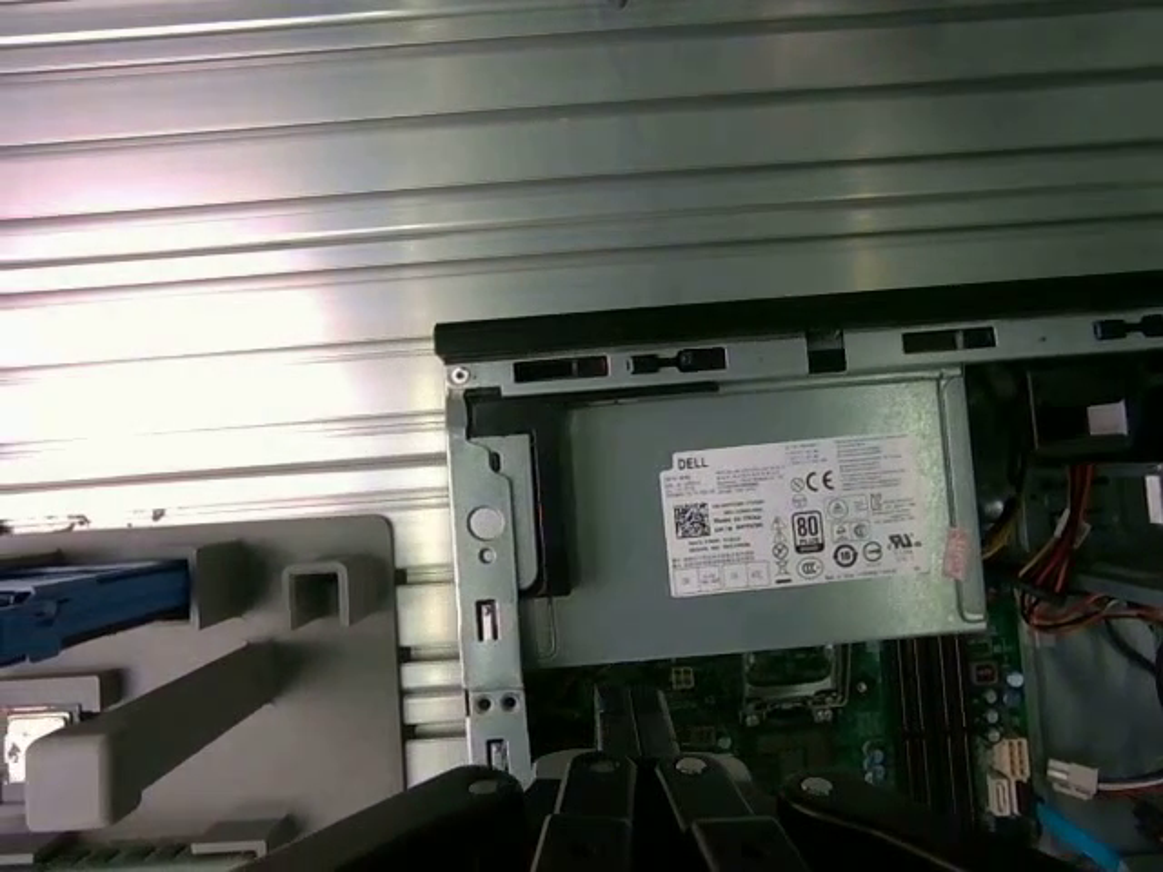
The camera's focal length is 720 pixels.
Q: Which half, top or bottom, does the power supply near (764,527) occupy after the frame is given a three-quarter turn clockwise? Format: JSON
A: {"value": "top"}
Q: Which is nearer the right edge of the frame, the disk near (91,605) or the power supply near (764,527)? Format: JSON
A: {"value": "the power supply"}
